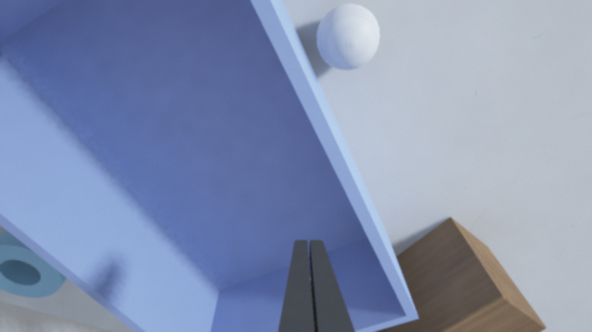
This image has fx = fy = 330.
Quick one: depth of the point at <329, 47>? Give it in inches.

7.0 in.

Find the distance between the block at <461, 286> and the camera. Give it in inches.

9.3 in.

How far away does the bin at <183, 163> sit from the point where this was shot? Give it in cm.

24.5 cm.

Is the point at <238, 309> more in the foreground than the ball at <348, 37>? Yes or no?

No.

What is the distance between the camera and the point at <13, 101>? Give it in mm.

197 mm.

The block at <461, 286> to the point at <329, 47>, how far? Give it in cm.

19.3 cm.

